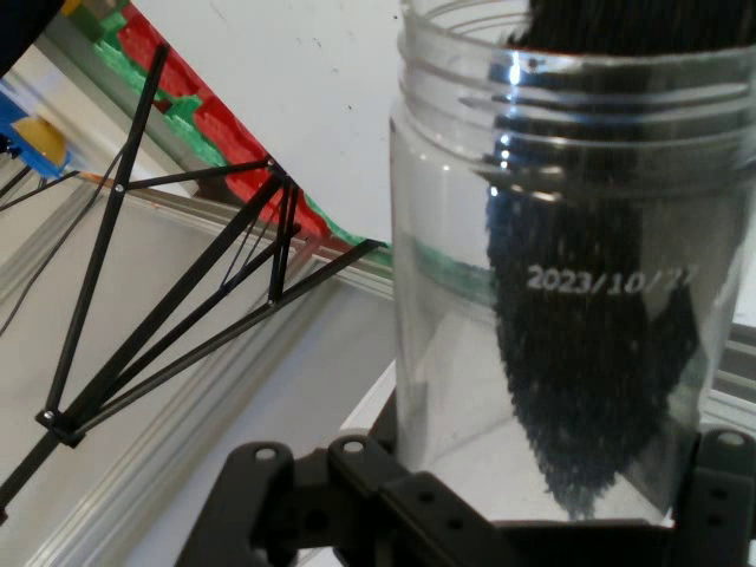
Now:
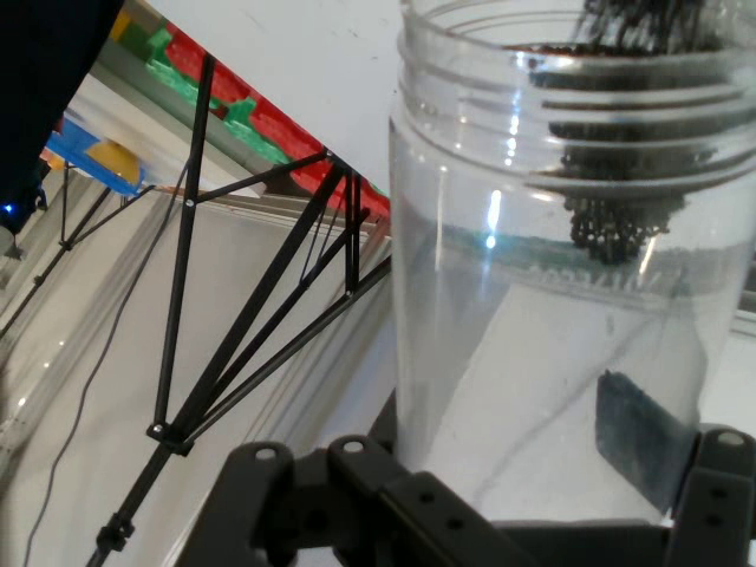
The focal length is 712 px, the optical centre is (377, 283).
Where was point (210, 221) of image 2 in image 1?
[131, 217]
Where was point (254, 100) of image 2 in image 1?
[201, 99]
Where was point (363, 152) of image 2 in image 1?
[306, 164]
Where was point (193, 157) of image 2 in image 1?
[130, 143]
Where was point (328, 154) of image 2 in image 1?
[270, 163]
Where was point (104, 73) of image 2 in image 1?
[48, 46]
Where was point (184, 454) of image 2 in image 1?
[73, 445]
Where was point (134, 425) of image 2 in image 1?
[17, 416]
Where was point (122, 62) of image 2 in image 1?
[68, 38]
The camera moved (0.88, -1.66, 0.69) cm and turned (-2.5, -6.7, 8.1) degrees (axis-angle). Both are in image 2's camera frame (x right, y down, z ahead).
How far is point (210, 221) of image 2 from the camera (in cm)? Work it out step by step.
Match in image 1: (131, 217)
Lens distortion: small
Without the rotation = (131, 217) rotated by (2.5, 6.7, -8.1) degrees = (211, 217)
Disparity in y = 217 − 221 = -4 px, too small to triangulate
Depth by eye ≈ 230.1 cm
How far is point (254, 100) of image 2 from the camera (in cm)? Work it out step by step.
Match in image 1: (201, 99)
Lens distortion: small
Without the rotation = (201, 99) rotated by (2.5, 6.7, -8.1) degrees = (260, 91)
Disparity in y = 91 − 100 = -9 px, too small to triangulate
Depth by eye ≈ 114.5 cm
